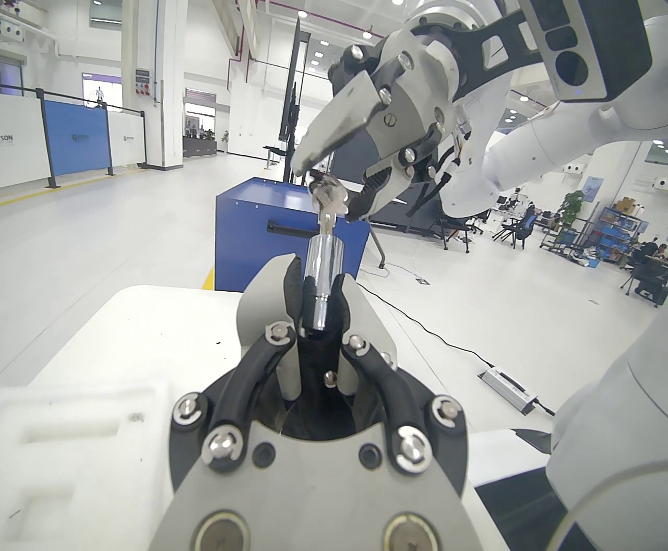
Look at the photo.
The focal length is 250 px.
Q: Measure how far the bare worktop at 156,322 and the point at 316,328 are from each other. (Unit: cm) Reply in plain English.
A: From the bare worktop at 156,322 to the point at 316,328 it is 49.8 cm.
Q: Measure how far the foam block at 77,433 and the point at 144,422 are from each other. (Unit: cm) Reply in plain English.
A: From the foam block at 77,433 to the point at 144,422 it is 6.8 cm.
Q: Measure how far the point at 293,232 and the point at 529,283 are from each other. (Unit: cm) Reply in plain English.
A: From the point at 293,232 to the point at 529,283 it is 404.7 cm.
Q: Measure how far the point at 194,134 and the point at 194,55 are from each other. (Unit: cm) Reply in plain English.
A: From the point at 194,134 to the point at 194,55 it is 170.8 cm.
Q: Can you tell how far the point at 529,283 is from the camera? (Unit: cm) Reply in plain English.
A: Along the camera's viewing axis, the point at 529,283 is 335.8 cm out.
